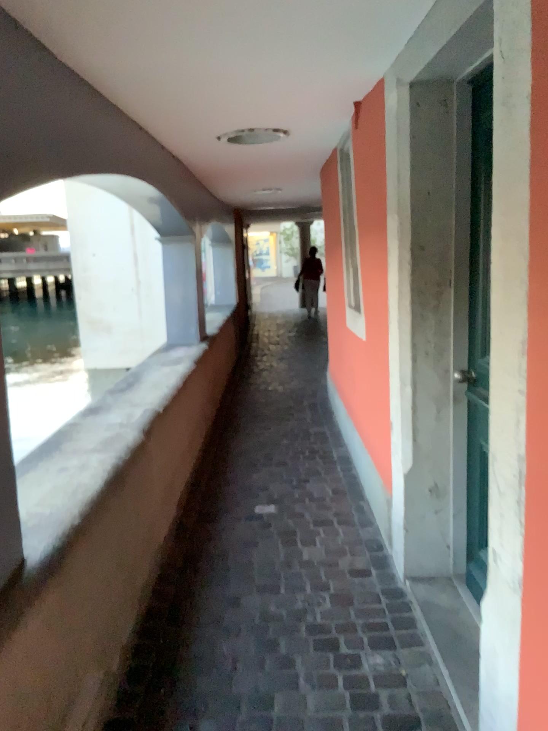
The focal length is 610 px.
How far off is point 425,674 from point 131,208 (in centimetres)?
305

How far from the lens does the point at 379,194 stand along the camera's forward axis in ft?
8.48

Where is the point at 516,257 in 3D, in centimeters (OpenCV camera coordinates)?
(49, -20, 123)

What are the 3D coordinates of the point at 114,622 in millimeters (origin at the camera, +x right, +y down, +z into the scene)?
(-511, 853, 1964)

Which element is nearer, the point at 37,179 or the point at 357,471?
the point at 37,179

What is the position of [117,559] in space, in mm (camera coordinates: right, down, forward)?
(-519, 673, 2033)

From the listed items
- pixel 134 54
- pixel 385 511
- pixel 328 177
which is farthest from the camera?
pixel 328 177

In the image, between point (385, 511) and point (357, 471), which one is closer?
point (385, 511)

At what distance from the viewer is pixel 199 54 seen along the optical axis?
1944 millimetres

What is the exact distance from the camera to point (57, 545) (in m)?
1.57

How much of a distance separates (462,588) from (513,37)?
1.92 m

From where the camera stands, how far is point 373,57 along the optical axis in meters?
2.09

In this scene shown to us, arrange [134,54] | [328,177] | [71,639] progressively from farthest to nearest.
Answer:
[328,177], [134,54], [71,639]

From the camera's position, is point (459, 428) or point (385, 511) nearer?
point (459, 428)

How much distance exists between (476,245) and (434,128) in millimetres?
442

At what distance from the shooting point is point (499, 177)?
49.3 inches

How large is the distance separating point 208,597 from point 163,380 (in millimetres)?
1420

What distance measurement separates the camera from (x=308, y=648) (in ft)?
6.82

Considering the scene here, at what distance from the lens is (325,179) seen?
185 inches

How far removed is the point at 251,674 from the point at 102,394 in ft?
5.51

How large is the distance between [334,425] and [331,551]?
1.83m

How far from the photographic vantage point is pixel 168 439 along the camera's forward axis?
3020mm

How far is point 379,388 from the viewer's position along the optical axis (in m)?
2.88
